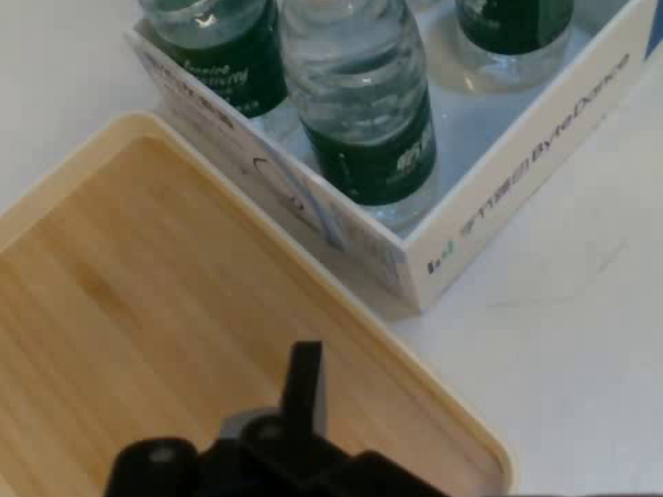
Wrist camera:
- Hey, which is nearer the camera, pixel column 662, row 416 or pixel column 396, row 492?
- I'd say pixel column 396, row 492.
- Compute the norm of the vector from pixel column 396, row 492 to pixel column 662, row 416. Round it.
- Around 12 inches, point to point.
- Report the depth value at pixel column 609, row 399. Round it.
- About 15 inches from the camera.
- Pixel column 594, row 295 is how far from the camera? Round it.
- Approximately 16 inches.
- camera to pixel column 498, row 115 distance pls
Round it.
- About 18 inches.
